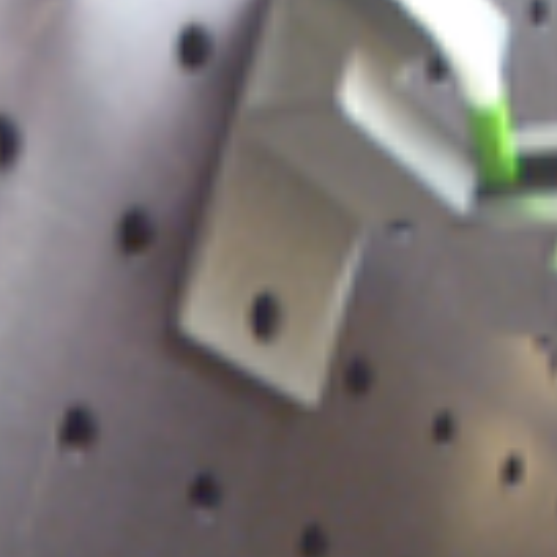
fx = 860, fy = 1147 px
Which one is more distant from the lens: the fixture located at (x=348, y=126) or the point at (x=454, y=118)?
The point at (x=454, y=118)
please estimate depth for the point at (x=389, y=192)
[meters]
Approximately 0.135 meters
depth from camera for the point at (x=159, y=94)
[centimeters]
Approximately 13.3 centimeters
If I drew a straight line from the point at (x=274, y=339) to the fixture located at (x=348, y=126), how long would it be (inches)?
Approximately 1.3 inches
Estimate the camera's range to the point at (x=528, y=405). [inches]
Approximately 7.4 inches
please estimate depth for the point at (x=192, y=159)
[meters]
Approximately 0.137 meters
